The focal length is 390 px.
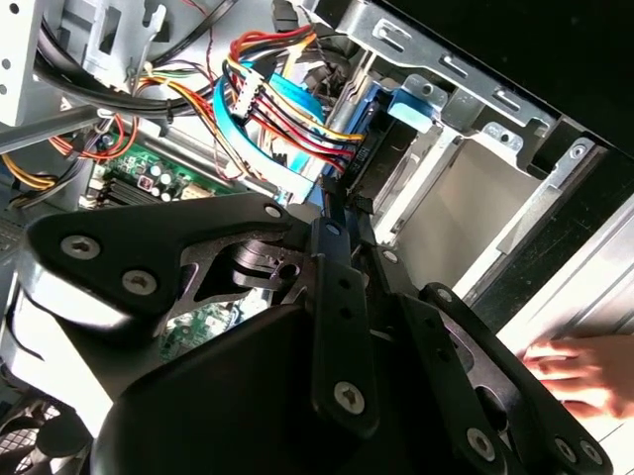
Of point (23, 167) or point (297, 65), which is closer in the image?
point (297, 65)

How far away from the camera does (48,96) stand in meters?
0.222

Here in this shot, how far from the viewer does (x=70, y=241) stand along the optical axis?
7.0cm

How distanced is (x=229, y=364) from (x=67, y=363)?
27 mm

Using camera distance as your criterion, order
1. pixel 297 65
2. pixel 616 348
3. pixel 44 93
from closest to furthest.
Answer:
pixel 44 93, pixel 297 65, pixel 616 348

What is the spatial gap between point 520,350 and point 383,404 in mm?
381

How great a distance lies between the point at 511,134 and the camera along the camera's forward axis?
14.8 centimetres

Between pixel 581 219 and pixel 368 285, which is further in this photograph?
pixel 581 219

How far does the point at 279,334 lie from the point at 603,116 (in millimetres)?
130

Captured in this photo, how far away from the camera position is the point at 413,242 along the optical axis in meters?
0.301

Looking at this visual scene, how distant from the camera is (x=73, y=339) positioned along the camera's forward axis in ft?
0.214

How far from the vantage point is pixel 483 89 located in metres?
0.133

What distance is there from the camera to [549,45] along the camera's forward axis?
12.2 cm

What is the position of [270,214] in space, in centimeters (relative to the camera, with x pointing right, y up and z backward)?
(-1.3, 0.6, -11.2)

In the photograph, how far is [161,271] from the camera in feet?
0.241

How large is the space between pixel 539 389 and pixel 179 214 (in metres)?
0.097

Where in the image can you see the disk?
(416, 104)

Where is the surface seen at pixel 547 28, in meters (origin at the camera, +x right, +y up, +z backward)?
(0.071, 0.064, -0.120)
